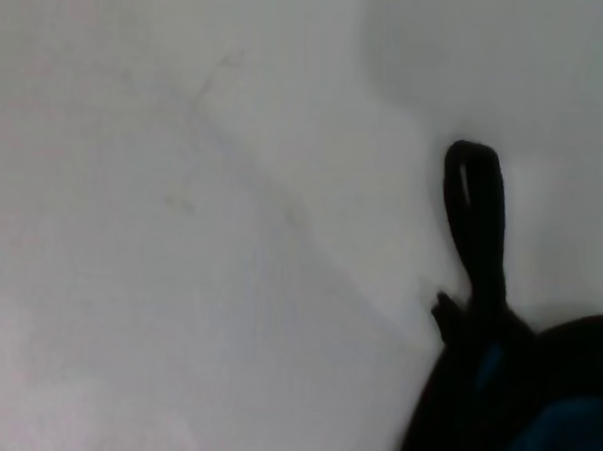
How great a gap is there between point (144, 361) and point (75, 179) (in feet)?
0.152

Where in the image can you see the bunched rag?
(579, 450)

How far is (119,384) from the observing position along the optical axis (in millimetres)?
180

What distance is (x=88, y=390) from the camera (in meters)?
0.179

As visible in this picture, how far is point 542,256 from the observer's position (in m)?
0.189

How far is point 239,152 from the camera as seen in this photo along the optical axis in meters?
0.180

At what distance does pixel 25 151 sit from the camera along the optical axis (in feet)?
0.575

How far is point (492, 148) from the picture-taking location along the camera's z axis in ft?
0.612

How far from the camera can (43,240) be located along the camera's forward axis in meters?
0.177

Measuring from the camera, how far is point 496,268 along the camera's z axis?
0.188 metres

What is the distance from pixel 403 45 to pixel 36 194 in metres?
0.095

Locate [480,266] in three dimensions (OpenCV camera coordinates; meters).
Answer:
(0.046, 0.010, 0.187)

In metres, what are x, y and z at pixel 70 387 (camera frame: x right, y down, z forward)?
(-0.055, 0.038, 0.179)

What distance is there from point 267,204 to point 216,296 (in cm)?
2.6

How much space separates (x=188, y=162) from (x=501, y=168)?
79 mm
